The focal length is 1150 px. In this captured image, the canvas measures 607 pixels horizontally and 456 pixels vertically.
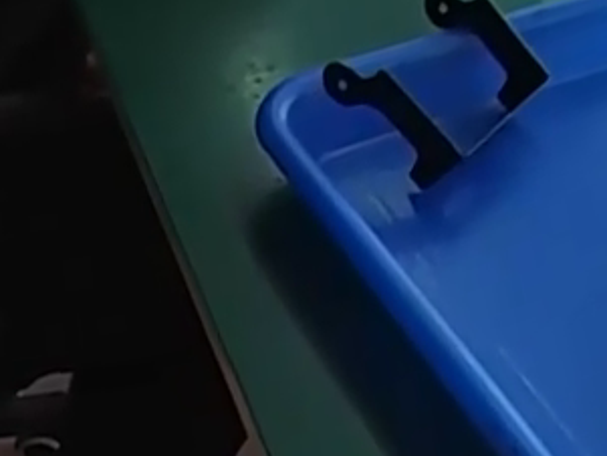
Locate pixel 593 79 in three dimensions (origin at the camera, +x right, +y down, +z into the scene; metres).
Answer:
(0.112, -0.057, 0.446)

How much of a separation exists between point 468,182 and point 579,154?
42mm

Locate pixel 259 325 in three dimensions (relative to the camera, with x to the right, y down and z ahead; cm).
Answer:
(-1.4, 3.0, 35.0)

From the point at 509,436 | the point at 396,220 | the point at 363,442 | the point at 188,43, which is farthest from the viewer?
the point at 188,43

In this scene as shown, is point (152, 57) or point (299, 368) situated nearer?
point (299, 368)

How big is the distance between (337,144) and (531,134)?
2.88 inches

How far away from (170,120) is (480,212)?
0.415m

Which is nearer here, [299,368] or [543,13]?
[299,368]

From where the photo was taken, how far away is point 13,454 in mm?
1192

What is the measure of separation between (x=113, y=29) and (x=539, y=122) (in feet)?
1.269

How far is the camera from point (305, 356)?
0.343 m

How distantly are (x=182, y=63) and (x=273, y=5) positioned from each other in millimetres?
74

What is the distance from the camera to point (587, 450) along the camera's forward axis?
0.315 meters

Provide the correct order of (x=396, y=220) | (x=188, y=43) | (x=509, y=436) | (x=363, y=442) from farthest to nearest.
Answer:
(x=188, y=43) > (x=396, y=220) > (x=363, y=442) > (x=509, y=436)

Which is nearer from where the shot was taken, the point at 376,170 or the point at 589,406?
the point at 589,406

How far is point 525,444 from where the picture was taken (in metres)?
0.285

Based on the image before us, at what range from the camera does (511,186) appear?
0.412m

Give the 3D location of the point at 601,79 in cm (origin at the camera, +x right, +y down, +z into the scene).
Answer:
(11.6, -5.7, 44.7)

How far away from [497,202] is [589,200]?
0.105 feet

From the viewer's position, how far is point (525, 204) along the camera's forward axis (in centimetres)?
40.6

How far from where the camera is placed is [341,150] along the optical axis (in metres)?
0.412

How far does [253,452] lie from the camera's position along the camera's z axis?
1136 millimetres

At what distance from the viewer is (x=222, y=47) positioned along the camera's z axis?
2.512 ft
